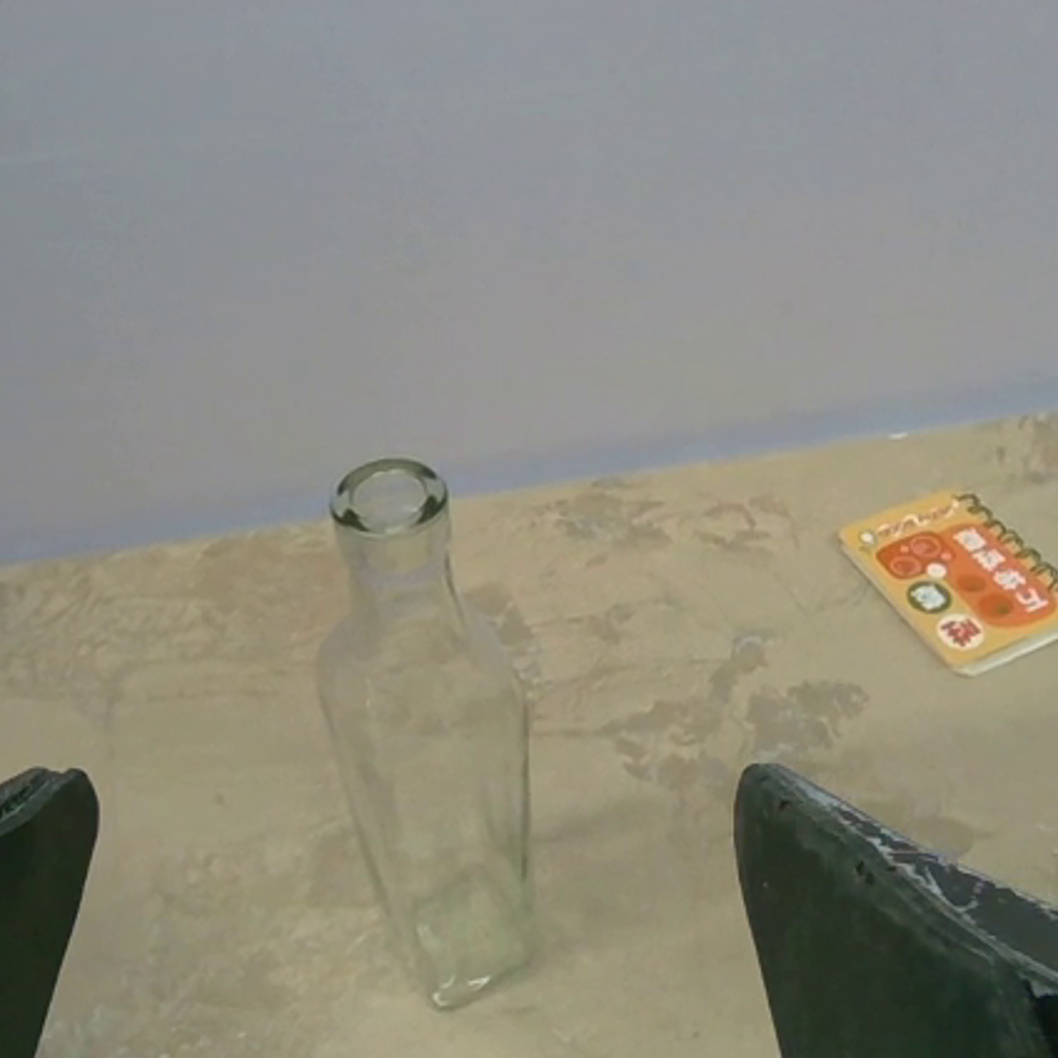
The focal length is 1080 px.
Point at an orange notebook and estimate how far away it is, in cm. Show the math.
Pixel: (974, 587)
Edges: (894, 509), (1035, 651)
Size in the image = √((1035 − 894)² + (651 − 509)²) = 200 px
Actual size ≈ 10.7 cm
Depth = focal length × actual size ÷ size in the image = 1080 × 10.7 ÷ 200 = 57.8 cm
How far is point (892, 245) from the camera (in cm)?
56.6
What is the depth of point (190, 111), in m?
0.469
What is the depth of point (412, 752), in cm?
31.1
